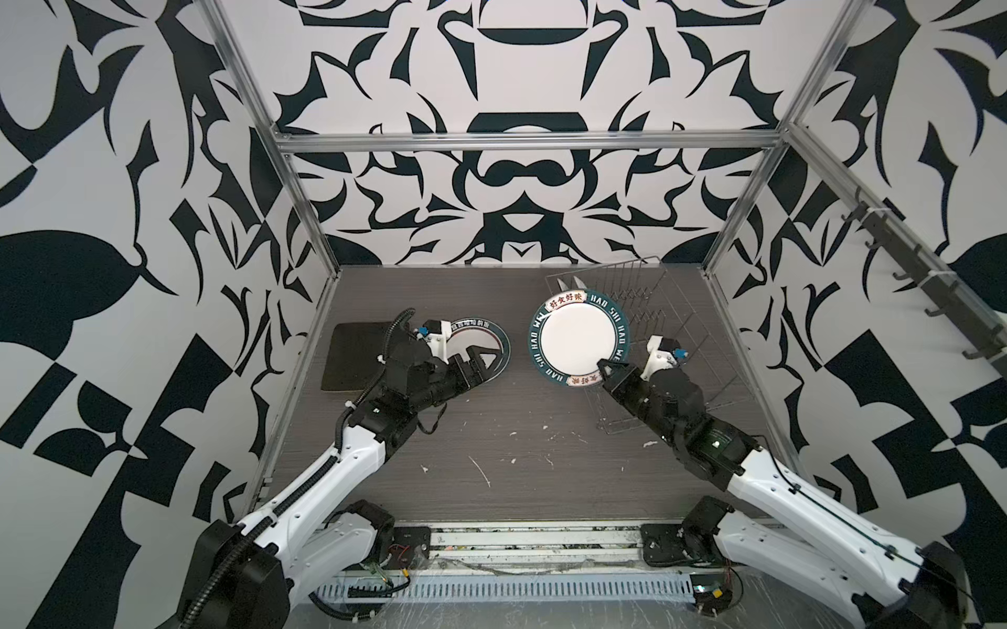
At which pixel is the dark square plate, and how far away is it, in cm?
(342, 338), 104.9 cm
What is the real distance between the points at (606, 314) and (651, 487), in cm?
38.1
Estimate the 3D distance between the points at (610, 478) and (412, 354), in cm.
52.3
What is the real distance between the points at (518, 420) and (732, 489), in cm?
47.6
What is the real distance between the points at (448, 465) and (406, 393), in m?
0.337
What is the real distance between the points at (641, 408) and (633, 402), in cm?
1.9
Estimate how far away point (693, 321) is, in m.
0.983
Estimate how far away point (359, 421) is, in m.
0.573
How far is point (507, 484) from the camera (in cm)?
83.6
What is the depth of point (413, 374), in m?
0.585
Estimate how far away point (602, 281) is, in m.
1.117
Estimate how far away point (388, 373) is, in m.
0.602
